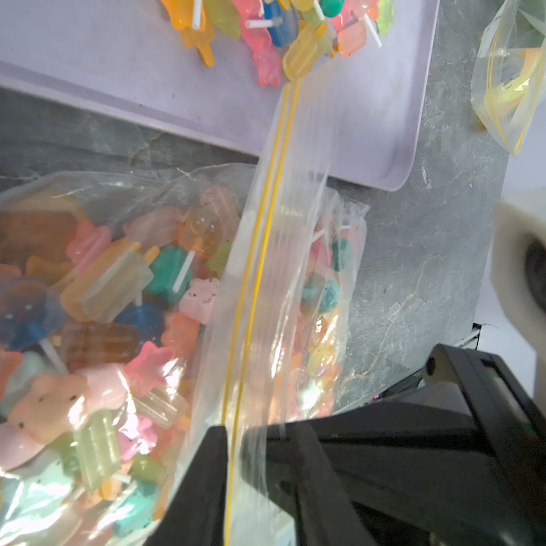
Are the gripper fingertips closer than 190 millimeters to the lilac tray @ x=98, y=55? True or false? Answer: true
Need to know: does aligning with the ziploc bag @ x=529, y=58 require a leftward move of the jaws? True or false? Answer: false
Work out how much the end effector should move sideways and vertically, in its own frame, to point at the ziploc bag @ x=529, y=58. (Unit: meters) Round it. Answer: Go 0.28 meters right and 0.13 meters up.
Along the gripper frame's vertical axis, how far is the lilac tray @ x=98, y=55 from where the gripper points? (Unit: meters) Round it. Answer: The gripper should go 0.10 meters up.
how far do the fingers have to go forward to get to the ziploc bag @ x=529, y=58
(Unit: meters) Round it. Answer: Around 0.31 meters forward.
